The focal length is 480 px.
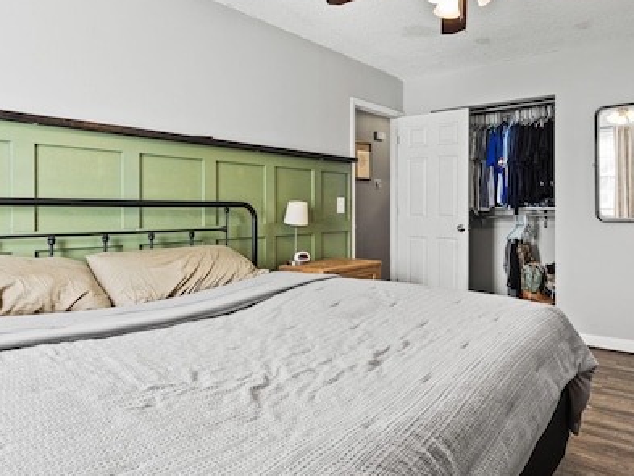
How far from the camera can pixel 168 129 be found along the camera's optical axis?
300cm

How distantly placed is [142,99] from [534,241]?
3828 mm

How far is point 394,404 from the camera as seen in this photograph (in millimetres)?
1084

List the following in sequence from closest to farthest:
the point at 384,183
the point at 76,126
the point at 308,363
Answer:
the point at 308,363 → the point at 76,126 → the point at 384,183

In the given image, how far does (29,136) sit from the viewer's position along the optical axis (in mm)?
2433

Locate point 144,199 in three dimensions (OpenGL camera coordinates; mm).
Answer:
(-1001, 234, -2878)

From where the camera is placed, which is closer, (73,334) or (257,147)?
(73,334)

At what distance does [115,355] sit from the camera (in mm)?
1451

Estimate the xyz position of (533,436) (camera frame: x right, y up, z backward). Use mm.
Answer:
(632, -575, -1365)

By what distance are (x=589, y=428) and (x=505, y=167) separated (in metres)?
2.65

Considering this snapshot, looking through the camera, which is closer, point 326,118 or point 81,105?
point 81,105

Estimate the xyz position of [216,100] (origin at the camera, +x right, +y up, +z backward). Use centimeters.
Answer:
(-67, 94, -326)

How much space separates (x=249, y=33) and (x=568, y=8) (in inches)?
89.0

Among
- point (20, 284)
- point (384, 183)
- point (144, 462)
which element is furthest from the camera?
point (384, 183)

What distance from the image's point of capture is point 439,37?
3757mm

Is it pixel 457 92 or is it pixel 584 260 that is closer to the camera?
pixel 584 260

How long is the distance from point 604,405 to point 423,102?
3327mm

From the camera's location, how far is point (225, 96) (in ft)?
10.8

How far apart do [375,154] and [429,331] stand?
367 centimetres

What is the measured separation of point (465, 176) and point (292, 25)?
2.08m

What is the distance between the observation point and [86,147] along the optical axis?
8.63 feet

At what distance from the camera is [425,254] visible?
4.78 meters

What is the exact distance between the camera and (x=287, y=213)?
3.58 metres
